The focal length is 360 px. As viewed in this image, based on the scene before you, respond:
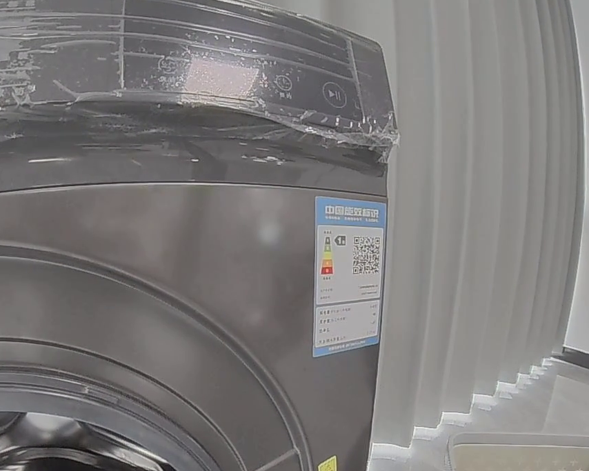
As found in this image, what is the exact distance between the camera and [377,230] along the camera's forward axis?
0.265m

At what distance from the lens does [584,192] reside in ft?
5.878

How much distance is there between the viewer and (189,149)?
0.190 m

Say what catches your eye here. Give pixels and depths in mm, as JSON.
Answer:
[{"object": "washing machine", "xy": [172, 277], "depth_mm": 187}]

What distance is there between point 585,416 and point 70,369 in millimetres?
1803

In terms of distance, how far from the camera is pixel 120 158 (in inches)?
6.78

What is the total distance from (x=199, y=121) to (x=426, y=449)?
1.178m

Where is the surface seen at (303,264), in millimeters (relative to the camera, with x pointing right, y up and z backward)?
(6, -18, -231)

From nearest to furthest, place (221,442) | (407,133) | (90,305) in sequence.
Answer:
(90,305)
(221,442)
(407,133)

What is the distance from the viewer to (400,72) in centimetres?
93.6

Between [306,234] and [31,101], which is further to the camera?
[306,234]

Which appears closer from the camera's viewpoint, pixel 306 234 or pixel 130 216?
pixel 130 216

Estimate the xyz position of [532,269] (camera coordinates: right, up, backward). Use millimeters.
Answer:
(1028, -92, -1407)

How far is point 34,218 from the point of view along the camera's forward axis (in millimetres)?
151

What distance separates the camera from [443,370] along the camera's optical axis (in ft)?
3.534

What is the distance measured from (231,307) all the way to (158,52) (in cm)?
14.6

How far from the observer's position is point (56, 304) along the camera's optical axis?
0.163 meters

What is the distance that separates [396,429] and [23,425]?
995 mm
